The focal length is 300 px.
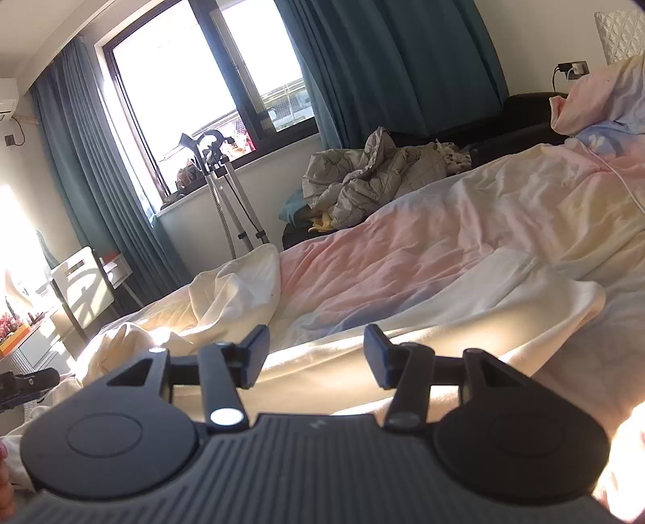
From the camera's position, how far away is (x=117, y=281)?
5.011 feet

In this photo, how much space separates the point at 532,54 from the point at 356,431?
1.819 metres

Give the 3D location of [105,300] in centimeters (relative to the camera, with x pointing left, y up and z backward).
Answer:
(111.9, -22.2, -130.1)

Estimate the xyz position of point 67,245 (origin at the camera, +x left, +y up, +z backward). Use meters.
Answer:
(1.734, 0.096, -1.563)

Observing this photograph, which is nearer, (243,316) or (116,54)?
(243,316)

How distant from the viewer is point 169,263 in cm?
178.1

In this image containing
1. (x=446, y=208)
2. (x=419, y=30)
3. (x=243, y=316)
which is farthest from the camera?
(x=419, y=30)

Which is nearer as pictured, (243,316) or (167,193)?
(243,316)

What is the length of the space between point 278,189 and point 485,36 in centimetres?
163.9

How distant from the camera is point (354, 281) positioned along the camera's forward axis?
51.1 cm

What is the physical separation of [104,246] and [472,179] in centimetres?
215.5

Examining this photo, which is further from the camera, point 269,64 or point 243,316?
point 269,64

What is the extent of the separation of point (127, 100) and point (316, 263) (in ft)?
6.614

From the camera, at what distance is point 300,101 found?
1.657 meters

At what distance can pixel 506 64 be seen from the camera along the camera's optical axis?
1248 mm

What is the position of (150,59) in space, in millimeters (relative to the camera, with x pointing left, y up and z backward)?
(1144, 1381, -1509)

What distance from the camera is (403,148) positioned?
113.3 cm

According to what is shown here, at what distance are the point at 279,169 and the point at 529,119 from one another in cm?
146.0

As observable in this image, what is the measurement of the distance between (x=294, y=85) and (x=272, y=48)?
11.70 inches

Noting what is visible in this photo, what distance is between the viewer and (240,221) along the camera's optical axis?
170.0 centimetres

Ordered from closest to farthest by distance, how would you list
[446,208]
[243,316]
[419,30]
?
[243,316]
[446,208]
[419,30]

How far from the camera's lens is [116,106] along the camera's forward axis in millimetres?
1524

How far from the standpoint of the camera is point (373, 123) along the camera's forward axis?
1.495 m
